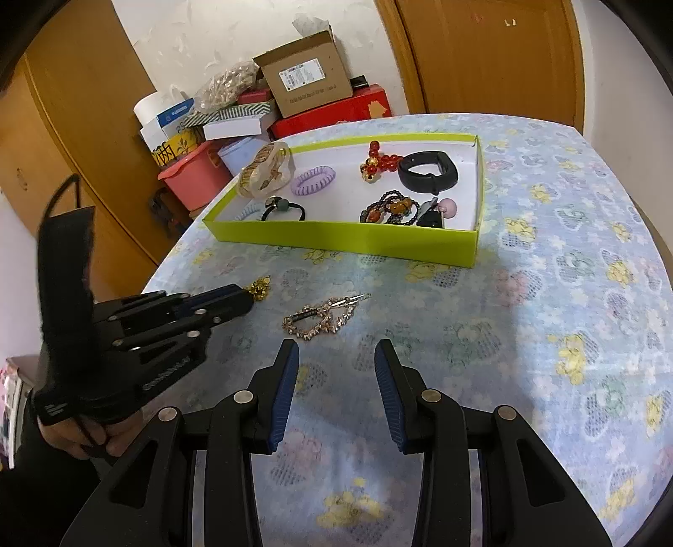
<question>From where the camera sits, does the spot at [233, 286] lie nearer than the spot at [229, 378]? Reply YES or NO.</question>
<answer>NO</answer>
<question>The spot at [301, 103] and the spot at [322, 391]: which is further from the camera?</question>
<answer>the spot at [301, 103]</answer>
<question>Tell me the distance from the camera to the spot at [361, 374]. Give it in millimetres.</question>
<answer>139 millimetres</answer>
